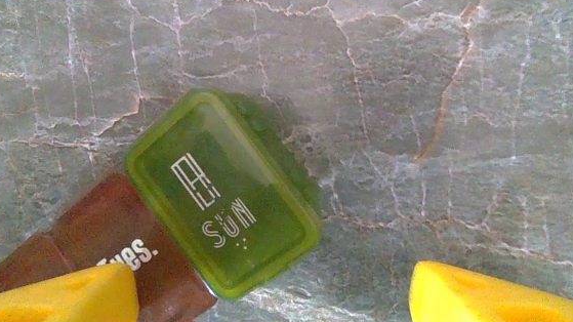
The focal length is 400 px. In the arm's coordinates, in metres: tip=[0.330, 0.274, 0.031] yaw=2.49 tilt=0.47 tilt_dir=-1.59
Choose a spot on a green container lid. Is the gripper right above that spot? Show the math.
Green container lid: pixel (232, 195)
Going straight down, the gripper lands at: (273, 280)
Error right in the picture ≈ -0.005 m
Error up in the picture ≈ 0.023 m
Picture right, in the arm's axes = (cos(yaw), sin(yaw)) = (cos(2.49), sin(2.49)) = (-0.795, 0.606)
Picture up, in the arm's axes = (-sin(yaw), cos(yaw)) = (-0.606, -0.795)
Move = error right · picture right + error up · picture up = -0.005 · (-0.795, 0.606) + 0.023 · (-0.606, -0.795) = (-0.010, -0.021) m
New position = tip + move = (0.330, 0.274) + (-0.010, -0.021) = (0.320, 0.253) m
Distance to move = √((-0.010)² + (-0.021)²) = 0.023 m
Lined up (within 0.02 m)? 0.023 ≥ 0.02, so no
